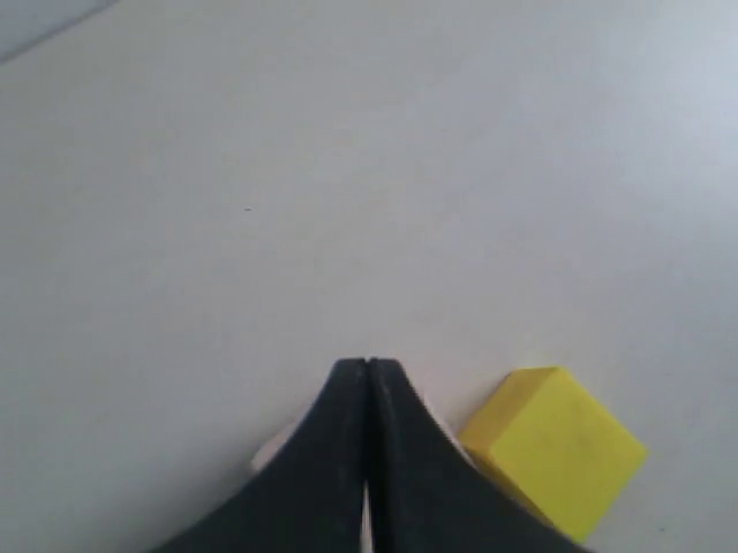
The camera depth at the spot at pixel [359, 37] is 0.385m.
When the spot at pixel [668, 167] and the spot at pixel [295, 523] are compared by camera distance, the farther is the spot at pixel [668, 167].
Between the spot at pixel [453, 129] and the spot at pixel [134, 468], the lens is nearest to the spot at pixel [134, 468].
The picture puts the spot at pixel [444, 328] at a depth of 0.349m.
